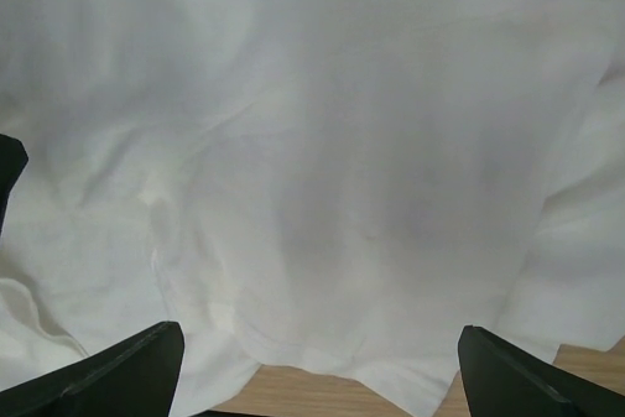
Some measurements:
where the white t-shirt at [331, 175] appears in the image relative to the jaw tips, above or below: above
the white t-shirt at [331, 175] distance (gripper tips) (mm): 99
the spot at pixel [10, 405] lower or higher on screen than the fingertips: lower
